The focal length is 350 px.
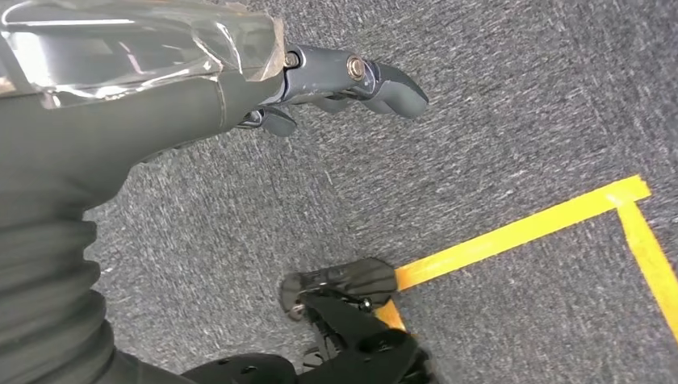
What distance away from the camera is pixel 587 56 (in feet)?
1.559

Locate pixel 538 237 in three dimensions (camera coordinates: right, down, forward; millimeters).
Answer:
(288, 66, 498)

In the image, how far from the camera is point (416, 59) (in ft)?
1.663

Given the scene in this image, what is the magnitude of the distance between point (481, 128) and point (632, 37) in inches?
9.01

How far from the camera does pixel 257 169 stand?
550 mm

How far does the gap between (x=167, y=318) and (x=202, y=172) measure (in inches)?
10.15

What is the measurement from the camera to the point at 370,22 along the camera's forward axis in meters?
0.511

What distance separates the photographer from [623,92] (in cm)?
47.2

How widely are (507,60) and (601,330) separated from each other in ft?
1.347

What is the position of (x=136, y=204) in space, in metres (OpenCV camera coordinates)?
(-0.339, 0.021, 0.582)

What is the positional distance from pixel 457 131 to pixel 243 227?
1.186 ft

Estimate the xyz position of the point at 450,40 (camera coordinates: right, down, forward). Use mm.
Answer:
(162, -219, 499)

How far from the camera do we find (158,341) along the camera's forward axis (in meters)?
0.594

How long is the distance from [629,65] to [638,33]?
0.043 meters

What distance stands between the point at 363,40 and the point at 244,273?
0.407 meters

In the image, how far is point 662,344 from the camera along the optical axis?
0.485 metres

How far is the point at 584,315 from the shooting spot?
19.61 inches

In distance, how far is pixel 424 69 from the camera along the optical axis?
0.506 metres
